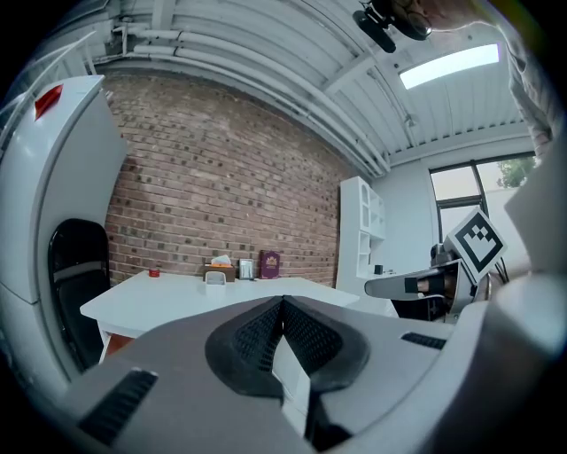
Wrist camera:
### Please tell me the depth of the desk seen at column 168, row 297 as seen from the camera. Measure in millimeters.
Depth: 416 mm.

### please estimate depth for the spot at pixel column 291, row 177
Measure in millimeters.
1300 mm.

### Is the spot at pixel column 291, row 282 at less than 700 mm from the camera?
No.

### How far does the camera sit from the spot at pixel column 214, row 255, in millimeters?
Its depth is about 877 mm.

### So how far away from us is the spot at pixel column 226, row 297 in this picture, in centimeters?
I'd estimate 56.6 cm.

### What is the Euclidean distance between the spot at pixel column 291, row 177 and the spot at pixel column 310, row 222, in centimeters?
~49.7 cm

